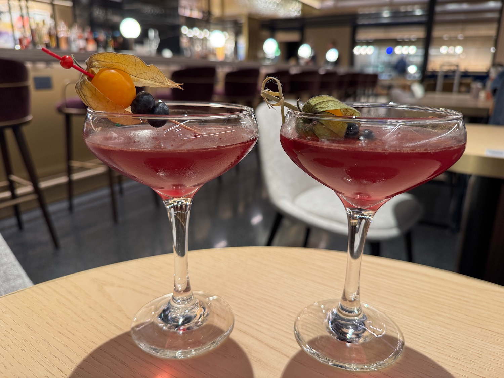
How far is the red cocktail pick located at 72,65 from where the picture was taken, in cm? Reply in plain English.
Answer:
The estimated depth of the red cocktail pick located at 72,65 from the camera is 29.6 centimetres.
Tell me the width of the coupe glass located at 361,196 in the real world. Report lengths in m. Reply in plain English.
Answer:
The coupe glass located at 361,196 is roughly 0.084 metres across.
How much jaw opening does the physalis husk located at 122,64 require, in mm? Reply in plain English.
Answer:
The physical width of the physalis husk located at 122,64 comes out to 34 millimetres.
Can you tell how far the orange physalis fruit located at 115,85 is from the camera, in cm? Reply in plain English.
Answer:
The camera is separated from the orange physalis fruit located at 115,85 by 28.2 centimetres.
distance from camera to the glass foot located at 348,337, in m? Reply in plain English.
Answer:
From the lens, the glass foot located at 348,337 is about 0.291 metres away.
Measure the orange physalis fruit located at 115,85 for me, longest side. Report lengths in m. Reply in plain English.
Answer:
The longest visible dimension of the orange physalis fruit located at 115,85 is 0.025 metres.
